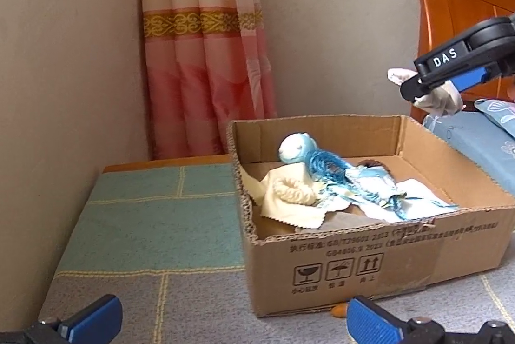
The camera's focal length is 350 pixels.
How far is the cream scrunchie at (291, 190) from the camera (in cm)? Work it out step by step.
True size ~ 4.3 cm
Edges: (272, 187), (315, 194)
Size in pixels = sqrt((315 - 272)**2 + (194 - 187)**2) = 44 px
Depth = focal length * true size / size in pixels = 350 * 4.3 / 44 = 34.2 cm
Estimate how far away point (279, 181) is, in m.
0.34
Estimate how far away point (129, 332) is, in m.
0.25
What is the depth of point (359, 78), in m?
1.19
